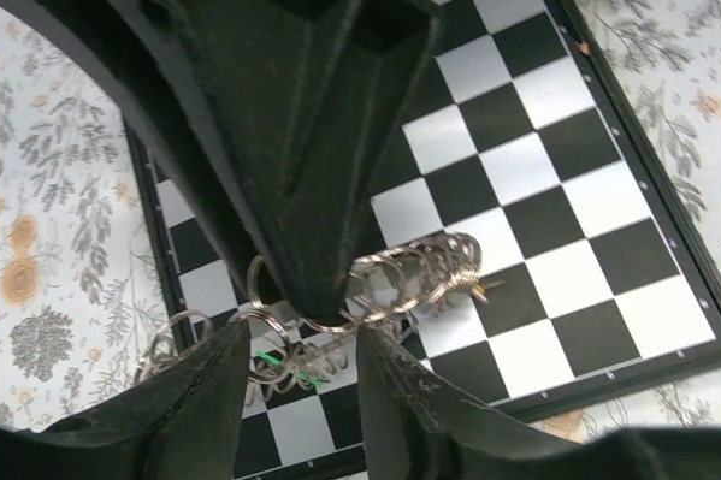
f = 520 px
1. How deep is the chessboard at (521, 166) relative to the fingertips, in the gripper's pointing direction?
0.166 m or so.
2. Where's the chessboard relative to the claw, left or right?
Hmm, right.
